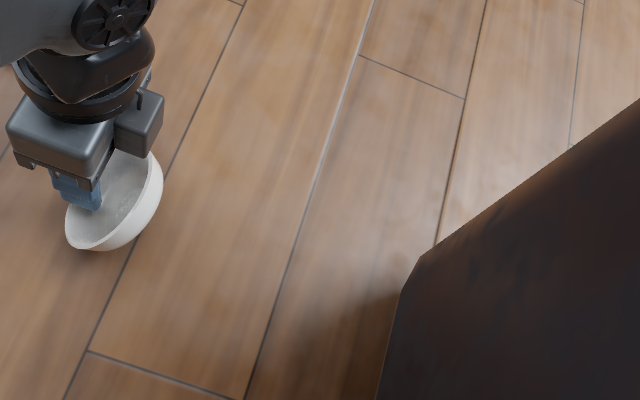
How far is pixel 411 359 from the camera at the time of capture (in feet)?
1.270

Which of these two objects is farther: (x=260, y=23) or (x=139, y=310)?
(x=260, y=23)

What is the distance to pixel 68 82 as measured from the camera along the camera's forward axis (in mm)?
306

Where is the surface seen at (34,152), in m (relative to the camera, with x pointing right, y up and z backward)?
(-0.166, 0.028, -0.355)

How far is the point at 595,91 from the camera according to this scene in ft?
2.225

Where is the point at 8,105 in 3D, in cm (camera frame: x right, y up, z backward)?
(-25.2, 7.6, -49.4)

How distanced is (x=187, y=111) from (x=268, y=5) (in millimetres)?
148

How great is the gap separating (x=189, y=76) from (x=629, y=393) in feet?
1.473

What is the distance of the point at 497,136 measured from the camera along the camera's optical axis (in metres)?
0.617

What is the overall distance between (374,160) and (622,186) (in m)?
0.336

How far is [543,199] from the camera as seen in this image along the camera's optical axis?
0.298m

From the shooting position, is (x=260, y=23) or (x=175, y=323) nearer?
(x=175, y=323)

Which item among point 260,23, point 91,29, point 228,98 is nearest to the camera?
point 91,29

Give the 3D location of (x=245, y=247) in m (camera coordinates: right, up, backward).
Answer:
(-0.061, -0.039, -0.502)

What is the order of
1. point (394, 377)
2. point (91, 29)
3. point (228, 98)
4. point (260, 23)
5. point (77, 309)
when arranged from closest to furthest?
point (91, 29), point (394, 377), point (77, 309), point (228, 98), point (260, 23)

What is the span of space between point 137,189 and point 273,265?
124 millimetres

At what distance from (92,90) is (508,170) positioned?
16.52 inches

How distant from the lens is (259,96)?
1.838ft

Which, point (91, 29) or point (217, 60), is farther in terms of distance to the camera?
point (217, 60)

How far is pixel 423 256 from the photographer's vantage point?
462 mm

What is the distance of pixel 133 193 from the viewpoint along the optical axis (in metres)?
0.472

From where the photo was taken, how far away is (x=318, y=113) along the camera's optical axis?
57.0 cm

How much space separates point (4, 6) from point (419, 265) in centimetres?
32.1
